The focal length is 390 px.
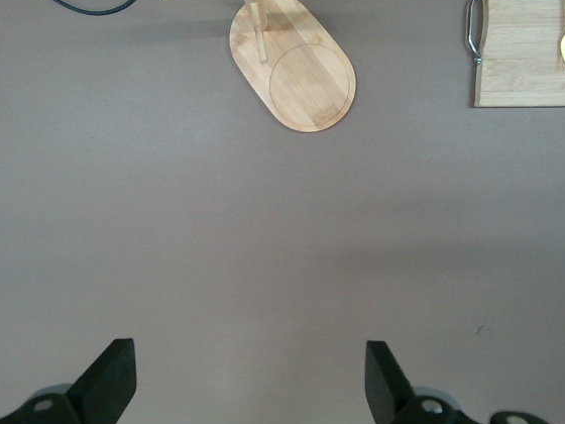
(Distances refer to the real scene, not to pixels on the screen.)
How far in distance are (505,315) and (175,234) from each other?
556mm

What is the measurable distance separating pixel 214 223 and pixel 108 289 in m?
0.21

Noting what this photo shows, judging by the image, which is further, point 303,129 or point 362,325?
point 362,325

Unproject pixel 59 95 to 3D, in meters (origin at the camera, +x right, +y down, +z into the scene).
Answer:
(-0.348, -0.182, 0.599)

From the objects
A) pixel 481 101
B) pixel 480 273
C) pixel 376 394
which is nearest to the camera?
pixel 376 394

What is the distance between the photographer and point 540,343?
0.65 metres

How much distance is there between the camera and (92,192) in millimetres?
620

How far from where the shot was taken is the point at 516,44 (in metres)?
0.57

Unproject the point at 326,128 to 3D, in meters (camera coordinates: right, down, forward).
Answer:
(0.067, -0.128, 0.603)

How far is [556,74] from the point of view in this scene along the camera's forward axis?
57.4cm

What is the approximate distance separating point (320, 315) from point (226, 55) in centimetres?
43.7

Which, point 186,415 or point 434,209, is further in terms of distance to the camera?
point 186,415

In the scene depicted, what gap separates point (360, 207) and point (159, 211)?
32.0 cm

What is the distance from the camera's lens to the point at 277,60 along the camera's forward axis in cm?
58.0

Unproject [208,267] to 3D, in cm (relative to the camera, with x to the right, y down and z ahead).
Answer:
(-12.1, 9.0, 63.5)

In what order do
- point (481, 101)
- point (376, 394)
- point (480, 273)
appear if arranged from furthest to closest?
point (480, 273)
point (481, 101)
point (376, 394)

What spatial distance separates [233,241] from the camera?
2.063ft

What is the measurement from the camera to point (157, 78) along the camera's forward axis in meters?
0.59

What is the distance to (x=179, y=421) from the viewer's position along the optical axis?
67.5 centimetres

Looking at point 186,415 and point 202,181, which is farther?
point 186,415

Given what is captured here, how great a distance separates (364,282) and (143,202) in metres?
0.38

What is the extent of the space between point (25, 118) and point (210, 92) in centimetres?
29.7

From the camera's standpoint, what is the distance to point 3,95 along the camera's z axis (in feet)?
1.97
